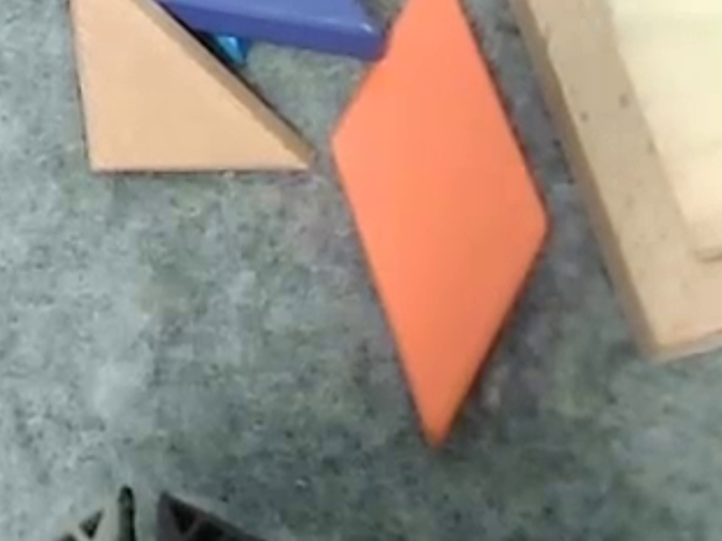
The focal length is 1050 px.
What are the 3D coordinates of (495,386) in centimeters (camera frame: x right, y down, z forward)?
(1.8, 1.6, 14.5)

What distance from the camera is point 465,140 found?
0.483 ft

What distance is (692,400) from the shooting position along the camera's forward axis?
143mm

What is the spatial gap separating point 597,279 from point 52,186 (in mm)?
78

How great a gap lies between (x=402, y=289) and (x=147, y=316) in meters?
0.036

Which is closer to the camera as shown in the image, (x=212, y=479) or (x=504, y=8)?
(x=212, y=479)

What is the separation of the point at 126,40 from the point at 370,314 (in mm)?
51

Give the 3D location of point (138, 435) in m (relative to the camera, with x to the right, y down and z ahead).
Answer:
(-0.030, 0.023, 0.141)

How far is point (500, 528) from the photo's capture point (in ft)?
0.453

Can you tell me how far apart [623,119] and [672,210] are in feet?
0.045

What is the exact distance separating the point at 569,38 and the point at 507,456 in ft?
0.186

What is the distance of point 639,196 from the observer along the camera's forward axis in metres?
0.144

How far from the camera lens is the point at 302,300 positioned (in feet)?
0.487

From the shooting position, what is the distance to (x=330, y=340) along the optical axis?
0.481ft

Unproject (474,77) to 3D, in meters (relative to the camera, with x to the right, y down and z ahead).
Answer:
(0.015, -0.026, 0.150)

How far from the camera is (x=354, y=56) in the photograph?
15.7 cm

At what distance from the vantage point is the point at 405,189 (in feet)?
0.483

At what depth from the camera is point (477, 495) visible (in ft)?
0.458

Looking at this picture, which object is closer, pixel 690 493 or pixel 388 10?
pixel 690 493

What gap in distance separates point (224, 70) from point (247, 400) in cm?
4.6
